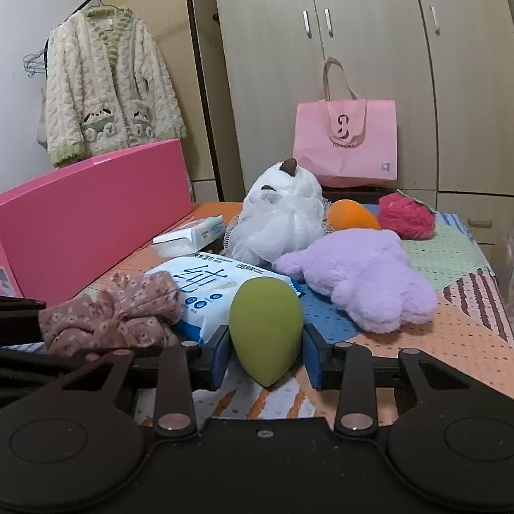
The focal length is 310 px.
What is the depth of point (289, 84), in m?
0.90
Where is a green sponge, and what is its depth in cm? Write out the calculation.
Pixel: (266, 318)
Endpoints: (266, 277), (266, 386)
Span in pixels = 386 - 277 = 109 px
Real span: about 5.1 cm
Depth = focal length * real span / span in pixels = 310 * 5.1 / 109 = 14.5 cm
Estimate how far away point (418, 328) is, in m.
0.16
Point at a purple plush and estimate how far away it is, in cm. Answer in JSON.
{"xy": [363, 268], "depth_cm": 17.8}
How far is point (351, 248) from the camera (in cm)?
19.6
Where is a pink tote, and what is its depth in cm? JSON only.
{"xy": [344, 139], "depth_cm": 82.4}
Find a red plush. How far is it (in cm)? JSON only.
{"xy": [404, 216], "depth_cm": 26.2}
